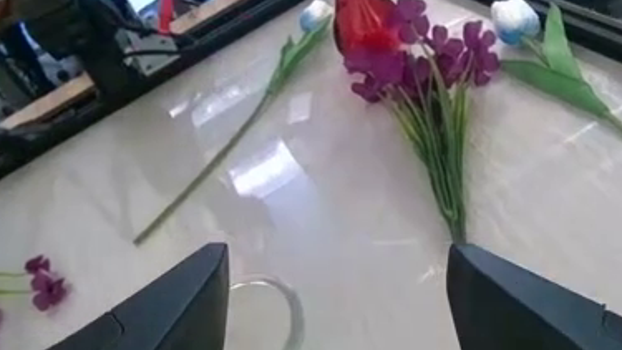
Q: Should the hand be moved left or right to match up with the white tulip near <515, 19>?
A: Confirmed: right.
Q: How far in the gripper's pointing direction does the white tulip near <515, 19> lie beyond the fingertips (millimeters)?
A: Something like 357 mm.
